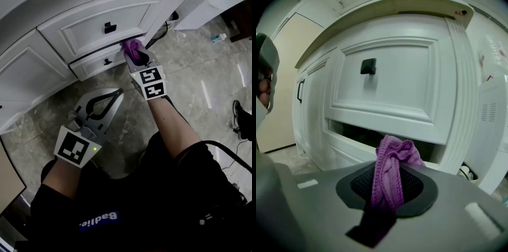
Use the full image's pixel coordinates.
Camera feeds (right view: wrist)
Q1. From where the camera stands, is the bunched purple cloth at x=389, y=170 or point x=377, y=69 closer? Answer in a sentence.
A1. Weighing the bunched purple cloth at x=389, y=170 against point x=377, y=69 for camera distance, the nearer is the bunched purple cloth at x=389, y=170.

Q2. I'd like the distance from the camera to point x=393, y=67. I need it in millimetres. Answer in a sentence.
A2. From where the picture was taken, point x=393, y=67 is about 112 millimetres away.

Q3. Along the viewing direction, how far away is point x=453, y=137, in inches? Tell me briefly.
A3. The distance from the camera to point x=453, y=137 is 3.5 inches.

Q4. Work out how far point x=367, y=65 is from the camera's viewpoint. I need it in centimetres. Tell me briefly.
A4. The range from the camera to point x=367, y=65 is 11.1 centimetres.

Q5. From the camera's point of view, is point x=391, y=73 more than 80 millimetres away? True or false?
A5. True

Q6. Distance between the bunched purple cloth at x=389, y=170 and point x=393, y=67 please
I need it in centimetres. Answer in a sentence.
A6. The distance separating the bunched purple cloth at x=389, y=170 and point x=393, y=67 is roughly 16.3 centimetres.

